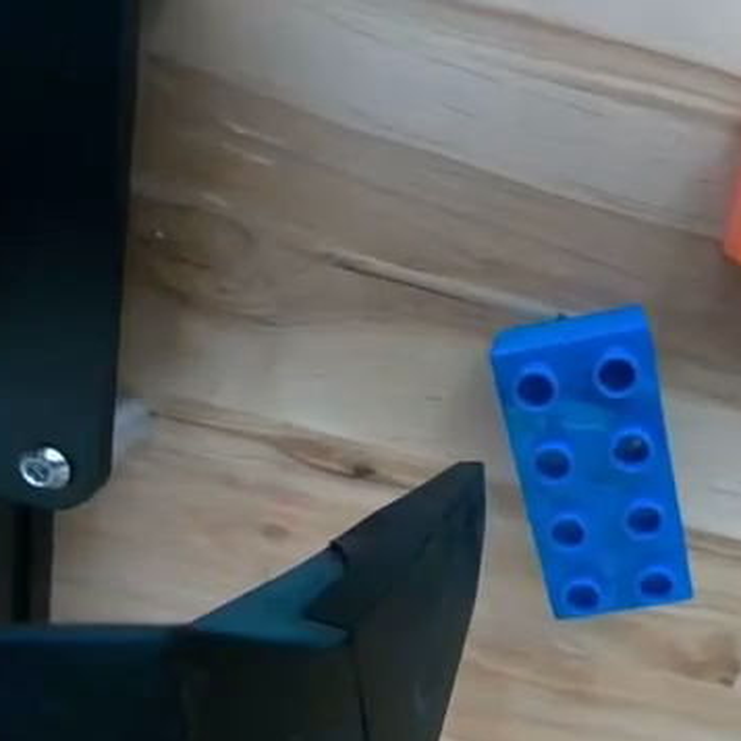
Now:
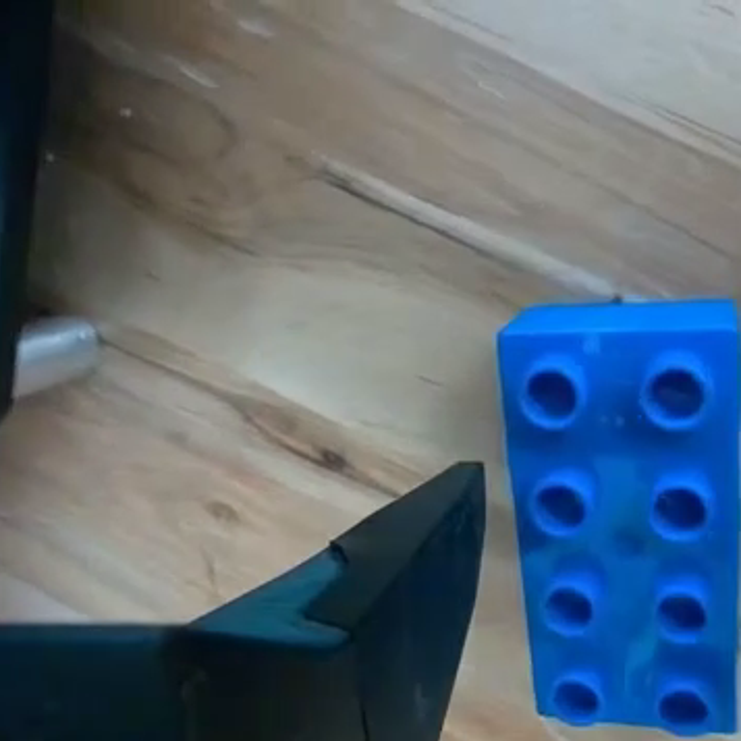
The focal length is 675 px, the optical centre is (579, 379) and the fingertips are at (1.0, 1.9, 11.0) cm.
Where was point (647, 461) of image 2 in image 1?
[605, 423]
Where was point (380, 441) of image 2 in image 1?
[399, 450]
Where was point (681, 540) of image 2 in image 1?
[636, 471]
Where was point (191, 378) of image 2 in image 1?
[234, 430]
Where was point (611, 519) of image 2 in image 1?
[587, 467]
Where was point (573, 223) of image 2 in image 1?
[520, 268]
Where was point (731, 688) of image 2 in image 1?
[685, 563]
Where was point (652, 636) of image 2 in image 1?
[626, 541]
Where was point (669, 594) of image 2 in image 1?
[633, 509]
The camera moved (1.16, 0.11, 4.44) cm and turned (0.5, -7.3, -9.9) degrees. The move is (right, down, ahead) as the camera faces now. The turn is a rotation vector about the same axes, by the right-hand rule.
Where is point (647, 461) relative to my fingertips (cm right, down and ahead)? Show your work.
Match in image 1: (605, 423)
Lens distortion: small
With the camera's turn undone = (605, 423) rotated by (-0.5, 7.3, 9.9) degrees = (683, 441)
Disparity in x = 683 − 647 = 36 px
Pixels from centre = 683 − 579 = 104 px
Depth = (focal length × move right − pixels from centre × move ahead) ÷ disparity = (675 × 1.16 − 104 × 4.44) ÷ 36 = (783 − 461.76) ÷ 36 = 321.24 ÷ 36 = 8.9 cm
Right of the camera = (x − centre x) × depth ÷ focal length = (647 − 579) × 8.9 ÷ 675 = 0.9 cm
Down from the camera = (y − centre y) × depth ÷ focal length = (461 − 379) × 8.9 ÷ 675 = 1.1 cm
From the fingertips = (right, down, depth) − fingertips = (0.9, 1.1, 8.9) − (1.0, 1.9, 11.0) = (-0.1, -0.8, -2.1) cm
Between the fingers? maybe
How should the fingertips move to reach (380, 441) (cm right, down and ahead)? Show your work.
Match in image 1: (399, 450)
Lens distortion: small
With the camera's turn undone = (399, 450) rotated by (-0.5, 7.3, 9.9) degrees = (478, 430)
Disparity in x = 478 − 380 = 98 px
Pixels from centre = 478 − 579 = -101 px
Depth = (focal length × move right − pixels from centre × move ahead) ÷ disparity = (675 × 1.16 − (-101) × 4.44) ÷ 98 = (783 − (-448.44)) ÷ 98 = 1231.44 ÷ 98 = 12.6 cm
Right of the camera = (x − centre x) × depth ÷ focal length = (380 − 579) × 12.6 ÷ 675 = -3.7 cm
Down from the camera = (y − centre y) × depth ÷ focal length = (441 − 379) × 12.6 ÷ 675 = 1.2 cm
From the fingertips = (right, down, depth) − fingertips = (-3.7, 1.2, 12.6) − (1.0, 1.9, 11.0) = (-4.7, -0.7, 1.6) cm
Between the fingers? no
